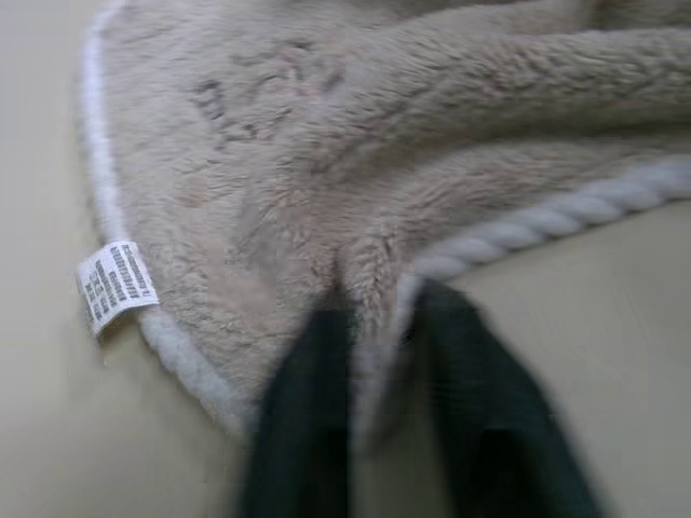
**Question:** How wide is the white tag at x=118, y=285, for grasping purposes? Answer in a sentence.
**Answer:** I'd put it at 1.6 cm.

